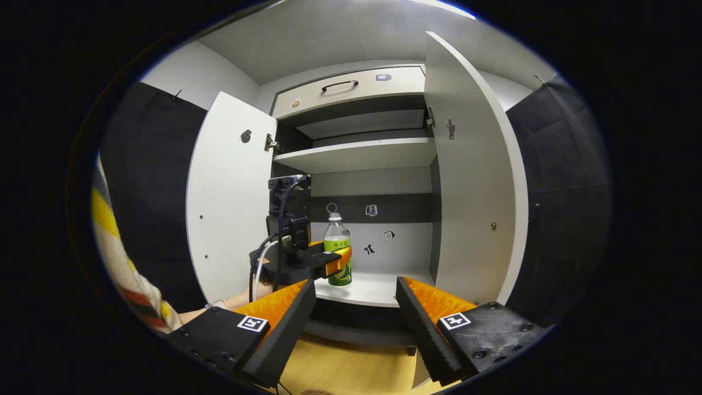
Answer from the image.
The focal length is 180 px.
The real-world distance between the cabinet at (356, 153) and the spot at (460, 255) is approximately 38.0 centimetres.
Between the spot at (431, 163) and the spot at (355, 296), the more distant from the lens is the spot at (431, 163).
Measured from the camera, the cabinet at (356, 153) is 46.6 centimetres away.
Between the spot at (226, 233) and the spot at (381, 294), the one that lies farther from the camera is the spot at (381, 294).
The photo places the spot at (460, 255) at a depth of 21.0 centimetres.
